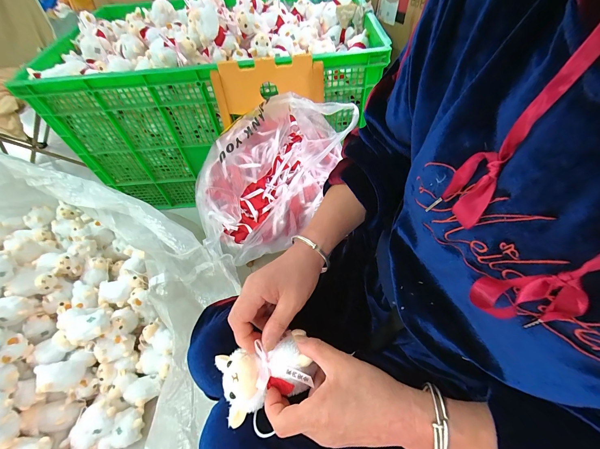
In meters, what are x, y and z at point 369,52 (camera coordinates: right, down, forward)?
(0.175, -0.434, 0.674)

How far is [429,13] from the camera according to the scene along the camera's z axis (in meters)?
0.246

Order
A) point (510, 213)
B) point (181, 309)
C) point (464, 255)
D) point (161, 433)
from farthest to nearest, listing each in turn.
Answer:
point (181, 309), point (161, 433), point (464, 255), point (510, 213)

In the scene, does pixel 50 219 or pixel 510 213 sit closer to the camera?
pixel 510 213

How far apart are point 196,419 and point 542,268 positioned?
690 millimetres

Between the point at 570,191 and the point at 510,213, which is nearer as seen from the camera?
the point at 570,191

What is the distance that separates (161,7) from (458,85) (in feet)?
3.200

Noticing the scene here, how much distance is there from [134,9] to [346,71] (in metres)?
0.832

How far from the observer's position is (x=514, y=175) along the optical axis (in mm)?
183

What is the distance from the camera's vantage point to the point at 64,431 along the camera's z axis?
0.627 metres

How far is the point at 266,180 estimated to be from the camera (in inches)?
27.59

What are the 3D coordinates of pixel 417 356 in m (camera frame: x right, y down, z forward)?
(0.149, 0.168, 0.340)

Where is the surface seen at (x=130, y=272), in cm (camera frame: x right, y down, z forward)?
(-47.4, 13.6, 75.1)

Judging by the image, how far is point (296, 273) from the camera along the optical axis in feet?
1.014

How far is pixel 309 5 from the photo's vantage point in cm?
102.2

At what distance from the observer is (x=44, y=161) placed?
4.336 feet

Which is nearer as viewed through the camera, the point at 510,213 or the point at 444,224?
the point at 510,213

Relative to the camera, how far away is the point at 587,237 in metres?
0.157

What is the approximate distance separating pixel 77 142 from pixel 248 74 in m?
0.601

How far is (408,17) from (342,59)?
16.33 inches

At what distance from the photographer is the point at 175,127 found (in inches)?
31.75

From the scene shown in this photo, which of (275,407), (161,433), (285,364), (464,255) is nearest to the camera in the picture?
(464,255)

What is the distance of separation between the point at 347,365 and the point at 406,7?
108.0 cm
